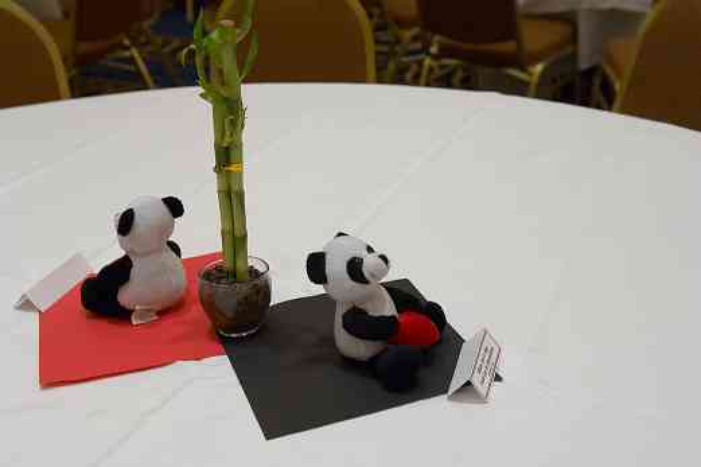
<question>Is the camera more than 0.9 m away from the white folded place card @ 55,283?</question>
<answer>yes</answer>
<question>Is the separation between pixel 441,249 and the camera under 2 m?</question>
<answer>yes</answer>
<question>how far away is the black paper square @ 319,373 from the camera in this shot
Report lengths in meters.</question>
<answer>1.15 m</answer>
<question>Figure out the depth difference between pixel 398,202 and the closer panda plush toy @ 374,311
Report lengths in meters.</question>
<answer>0.37 m</answer>
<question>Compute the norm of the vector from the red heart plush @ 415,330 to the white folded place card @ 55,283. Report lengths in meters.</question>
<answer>0.40 m</answer>
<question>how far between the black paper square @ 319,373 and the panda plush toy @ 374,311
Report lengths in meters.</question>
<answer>0.08 m</answer>
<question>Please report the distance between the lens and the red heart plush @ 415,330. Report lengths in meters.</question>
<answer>1.16 m</answer>
